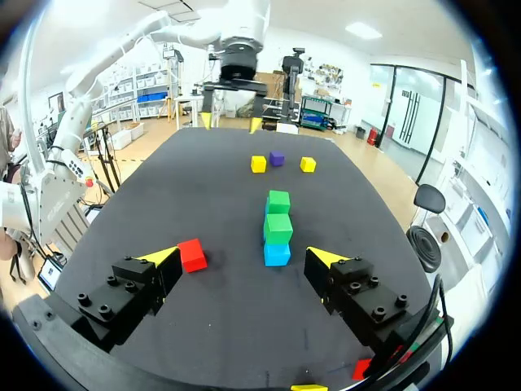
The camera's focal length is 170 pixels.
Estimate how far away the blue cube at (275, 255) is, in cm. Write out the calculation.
Actual size ≈ 3.3 cm
Edges: (264, 255), (290, 255)
Size in pixels = 290 − 264 = 26 px
Depth = focal length × actual size / size in pixels = 170 × 3.3 / 26 = 21.6 cm
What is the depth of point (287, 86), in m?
2.097
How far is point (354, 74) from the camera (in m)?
3.129
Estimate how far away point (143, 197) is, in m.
0.312
